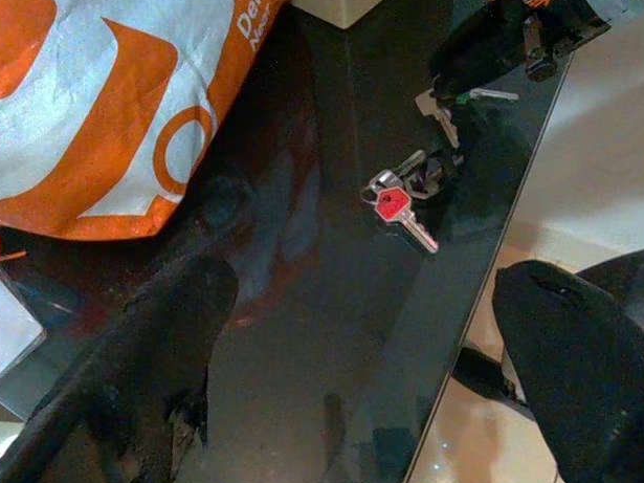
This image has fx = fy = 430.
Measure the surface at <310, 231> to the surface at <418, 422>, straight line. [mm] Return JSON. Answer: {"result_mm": 134}
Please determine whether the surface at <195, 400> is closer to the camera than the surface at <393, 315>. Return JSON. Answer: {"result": true}
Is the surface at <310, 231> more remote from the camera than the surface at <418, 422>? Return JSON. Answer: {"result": true}
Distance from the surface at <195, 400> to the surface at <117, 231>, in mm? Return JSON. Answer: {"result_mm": 217}
